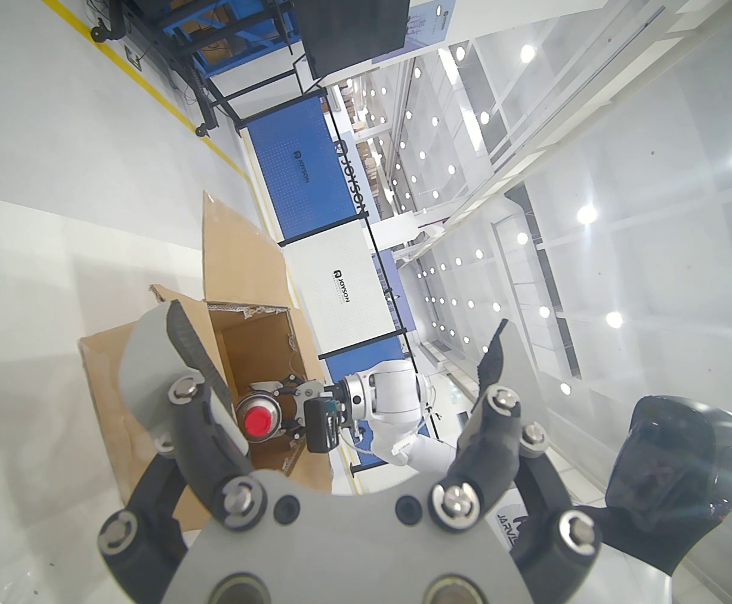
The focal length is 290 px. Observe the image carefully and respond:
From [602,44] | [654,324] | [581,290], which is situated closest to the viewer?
[602,44]

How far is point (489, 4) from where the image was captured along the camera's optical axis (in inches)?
99.78

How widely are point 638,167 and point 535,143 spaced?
129.1 cm

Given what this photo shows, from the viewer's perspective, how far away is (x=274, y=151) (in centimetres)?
318.1

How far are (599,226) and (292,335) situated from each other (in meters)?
5.044

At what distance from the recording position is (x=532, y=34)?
3.574m

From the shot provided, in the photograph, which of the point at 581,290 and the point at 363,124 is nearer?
the point at 581,290

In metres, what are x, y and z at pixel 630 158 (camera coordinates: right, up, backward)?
(3.349, 1.814, -3.546)

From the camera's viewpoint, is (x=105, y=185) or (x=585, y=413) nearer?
(x=105, y=185)

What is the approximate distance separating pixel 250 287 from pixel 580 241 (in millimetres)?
5294

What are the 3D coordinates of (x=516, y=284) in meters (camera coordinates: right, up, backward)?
(2.936, 0.337, -5.669)

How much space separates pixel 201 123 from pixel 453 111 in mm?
4518

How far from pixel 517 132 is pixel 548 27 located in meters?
1.334

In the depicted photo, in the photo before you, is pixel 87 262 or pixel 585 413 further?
pixel 585 413

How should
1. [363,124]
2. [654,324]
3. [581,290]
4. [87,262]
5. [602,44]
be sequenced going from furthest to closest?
[363,124]
[581,290]
[654,324]
[602,44]
[87,262]

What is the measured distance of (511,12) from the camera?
2695 mm

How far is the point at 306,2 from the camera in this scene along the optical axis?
1658mm

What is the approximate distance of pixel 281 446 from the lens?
0.431 meters

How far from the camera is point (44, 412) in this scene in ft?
0.760

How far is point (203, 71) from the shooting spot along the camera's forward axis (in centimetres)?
234.0

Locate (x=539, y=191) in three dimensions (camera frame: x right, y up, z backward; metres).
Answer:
(2.857, 1.816, -4.760)

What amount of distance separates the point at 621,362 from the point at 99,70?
615.3 centimetres

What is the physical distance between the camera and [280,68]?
2678 millimetres
